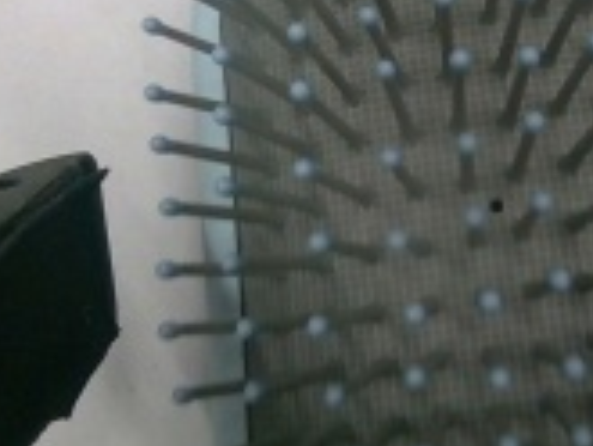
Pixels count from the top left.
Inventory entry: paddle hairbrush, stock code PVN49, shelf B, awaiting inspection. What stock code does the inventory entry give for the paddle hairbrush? The stock code is PVN49.
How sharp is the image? The image is rather soft and blurry.
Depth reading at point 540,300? about 79 mm
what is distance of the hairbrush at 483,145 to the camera about 82 mm
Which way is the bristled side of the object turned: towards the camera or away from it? Towards the camera
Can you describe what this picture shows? A close-up of a paddle hairbrush with ball-tipped bristles on a pale surface, with a dark gripper part at the left edge.
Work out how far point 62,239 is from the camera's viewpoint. about 84 mm
